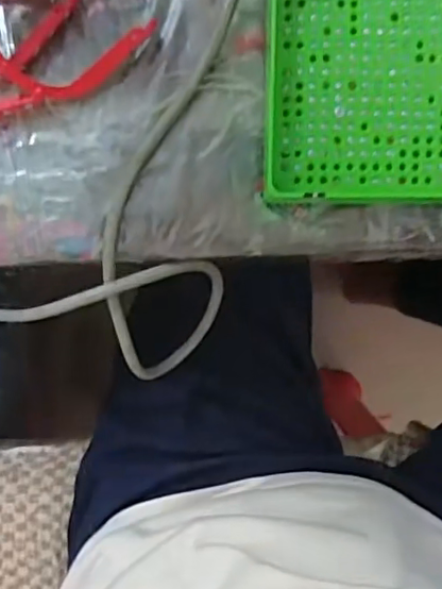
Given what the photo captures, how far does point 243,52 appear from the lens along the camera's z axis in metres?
0.353

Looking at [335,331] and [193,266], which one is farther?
[335,331]

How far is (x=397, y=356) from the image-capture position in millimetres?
1056

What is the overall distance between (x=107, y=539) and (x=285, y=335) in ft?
0.683

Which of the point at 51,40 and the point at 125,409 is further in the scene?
the point at 125,409

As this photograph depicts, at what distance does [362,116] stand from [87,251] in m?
0.165

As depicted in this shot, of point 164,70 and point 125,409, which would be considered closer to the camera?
point 164,70

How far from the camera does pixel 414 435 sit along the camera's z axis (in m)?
0.571

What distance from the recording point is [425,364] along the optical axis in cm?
103.4

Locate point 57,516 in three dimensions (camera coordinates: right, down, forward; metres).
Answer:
(-0.136, 0.185, 0.497)

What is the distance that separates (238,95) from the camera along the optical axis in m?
0.353

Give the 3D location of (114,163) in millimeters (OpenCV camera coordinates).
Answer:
(-59, -70, 346)

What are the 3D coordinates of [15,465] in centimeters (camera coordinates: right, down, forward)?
(-17.6, 14.7, 51.5)

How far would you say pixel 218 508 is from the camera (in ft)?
1.308

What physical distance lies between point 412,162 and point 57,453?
36.9cm

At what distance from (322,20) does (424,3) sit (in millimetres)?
54

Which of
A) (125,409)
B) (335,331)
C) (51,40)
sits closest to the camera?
(51,40)

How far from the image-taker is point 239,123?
1.156ft

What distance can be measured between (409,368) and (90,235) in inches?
32.06

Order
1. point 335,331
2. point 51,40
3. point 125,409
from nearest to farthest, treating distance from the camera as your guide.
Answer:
point 51,40 < point 125,409 < point 335,331

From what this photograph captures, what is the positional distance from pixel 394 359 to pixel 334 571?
2.534 ft

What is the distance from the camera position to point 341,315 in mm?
1102

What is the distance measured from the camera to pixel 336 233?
0.362m
